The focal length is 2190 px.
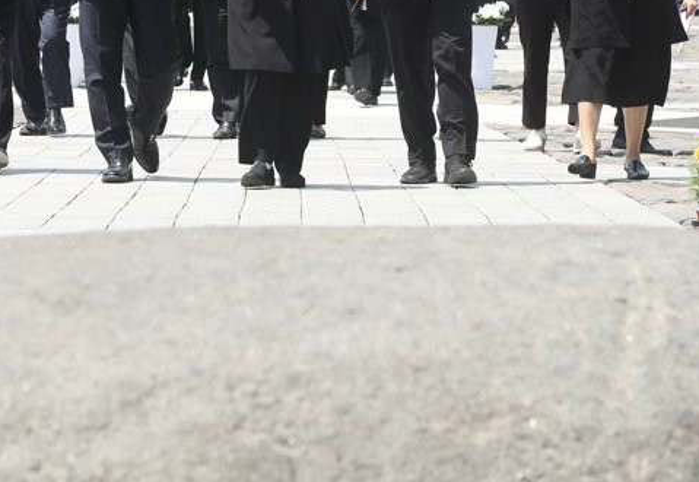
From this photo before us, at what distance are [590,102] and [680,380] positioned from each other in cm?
731

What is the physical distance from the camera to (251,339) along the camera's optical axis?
3.92m

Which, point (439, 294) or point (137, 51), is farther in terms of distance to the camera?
point (137, 51)

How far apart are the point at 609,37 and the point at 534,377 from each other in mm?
7434

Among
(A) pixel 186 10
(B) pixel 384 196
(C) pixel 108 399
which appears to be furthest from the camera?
(A) pixel 186 10

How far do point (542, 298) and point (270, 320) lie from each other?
52cm

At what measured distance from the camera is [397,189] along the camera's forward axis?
420 inches

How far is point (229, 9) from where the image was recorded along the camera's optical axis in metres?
10.6

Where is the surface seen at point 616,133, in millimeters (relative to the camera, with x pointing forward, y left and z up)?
(12958, -1564, 631)

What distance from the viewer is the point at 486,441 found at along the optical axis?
394 cm

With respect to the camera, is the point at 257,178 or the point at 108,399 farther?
the point at 257,178

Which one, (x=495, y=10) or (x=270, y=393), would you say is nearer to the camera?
(x=270, y=393)

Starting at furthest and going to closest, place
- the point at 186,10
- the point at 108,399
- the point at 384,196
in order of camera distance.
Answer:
the point at 186,10 > the point at 384,196 > the point at 108,399

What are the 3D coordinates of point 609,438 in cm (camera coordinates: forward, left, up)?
(400, -47, -36)

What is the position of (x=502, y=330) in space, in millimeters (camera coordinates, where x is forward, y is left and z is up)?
(4011, -277, -162)

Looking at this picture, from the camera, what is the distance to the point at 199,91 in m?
19.2

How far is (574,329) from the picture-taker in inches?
160

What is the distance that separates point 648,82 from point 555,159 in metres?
1.33

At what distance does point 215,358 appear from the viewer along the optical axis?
3.88 m

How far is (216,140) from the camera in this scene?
13953mm

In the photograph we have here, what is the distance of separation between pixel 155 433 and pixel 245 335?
25 centimetres

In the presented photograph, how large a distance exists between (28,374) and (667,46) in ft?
26.4

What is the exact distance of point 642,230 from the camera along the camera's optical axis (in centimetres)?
458
